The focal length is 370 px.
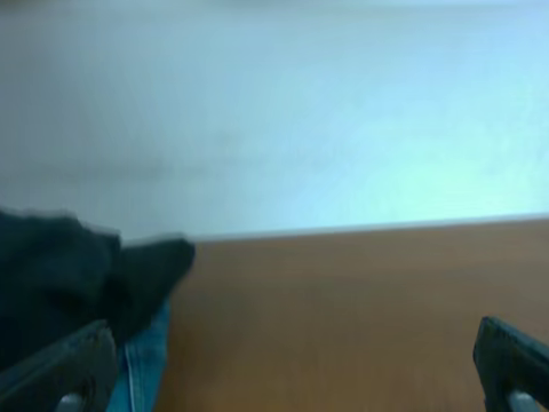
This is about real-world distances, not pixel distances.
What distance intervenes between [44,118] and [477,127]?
2.267 ft

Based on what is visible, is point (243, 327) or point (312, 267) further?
point (312, 267)

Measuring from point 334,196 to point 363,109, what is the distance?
0.496 feet

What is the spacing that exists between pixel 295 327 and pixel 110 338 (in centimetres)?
34.5

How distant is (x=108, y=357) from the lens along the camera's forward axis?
0.09m

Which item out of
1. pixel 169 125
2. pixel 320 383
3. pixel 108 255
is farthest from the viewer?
pixel 169 125

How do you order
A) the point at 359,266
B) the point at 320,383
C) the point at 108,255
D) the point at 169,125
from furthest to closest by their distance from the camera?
the point at 169,125 → the point at 359,266 → the point at 320,383 → the point at 108,255

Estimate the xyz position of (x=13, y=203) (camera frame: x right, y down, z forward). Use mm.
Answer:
(-424, -5, 627)

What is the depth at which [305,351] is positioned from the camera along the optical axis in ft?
1.26

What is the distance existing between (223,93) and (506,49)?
1.479ft

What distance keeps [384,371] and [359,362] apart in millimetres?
26

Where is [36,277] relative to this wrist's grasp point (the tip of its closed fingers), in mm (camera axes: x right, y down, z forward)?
(-155, 11, 147)

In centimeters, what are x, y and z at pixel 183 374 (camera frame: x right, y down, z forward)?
(-8.8, 16.4, 36.6)

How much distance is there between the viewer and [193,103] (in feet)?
1.90

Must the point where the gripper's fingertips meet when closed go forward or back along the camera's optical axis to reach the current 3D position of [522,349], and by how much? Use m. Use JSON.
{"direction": "back", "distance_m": 0.022}

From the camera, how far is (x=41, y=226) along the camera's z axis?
0.854 feet

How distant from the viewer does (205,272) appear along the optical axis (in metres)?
0.55

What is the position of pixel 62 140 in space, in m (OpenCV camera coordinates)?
(-0.328, -0.102, 0.595)

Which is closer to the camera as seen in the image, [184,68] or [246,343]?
[246,343]

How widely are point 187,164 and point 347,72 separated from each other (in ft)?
0.96

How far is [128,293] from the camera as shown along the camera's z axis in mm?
290

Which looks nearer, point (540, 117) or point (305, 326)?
point (305, 326)

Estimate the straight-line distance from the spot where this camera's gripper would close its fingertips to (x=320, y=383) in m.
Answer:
0.28

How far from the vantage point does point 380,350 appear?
1.238ft

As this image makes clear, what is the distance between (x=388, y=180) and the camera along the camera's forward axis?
628 millimetres

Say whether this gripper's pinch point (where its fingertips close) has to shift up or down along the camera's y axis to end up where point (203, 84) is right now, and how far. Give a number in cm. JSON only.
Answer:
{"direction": "up", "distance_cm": 21.9}

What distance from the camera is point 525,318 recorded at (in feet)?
1.32
